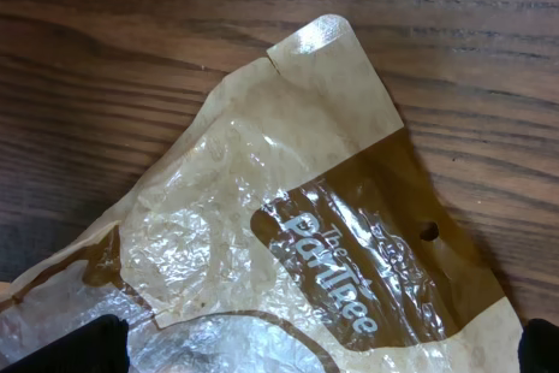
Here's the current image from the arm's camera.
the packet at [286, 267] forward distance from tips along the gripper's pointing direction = 0.044 m.
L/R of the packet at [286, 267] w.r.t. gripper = Left.
